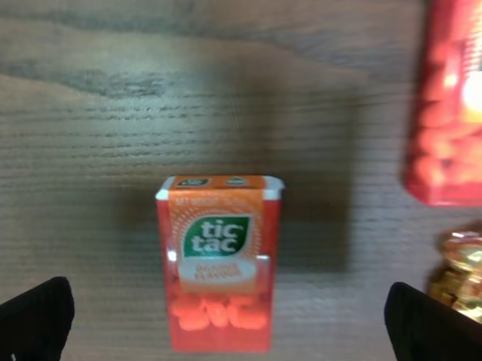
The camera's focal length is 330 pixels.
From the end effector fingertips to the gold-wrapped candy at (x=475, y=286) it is 9 cm.
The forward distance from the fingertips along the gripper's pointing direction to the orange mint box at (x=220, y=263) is 1 cm.
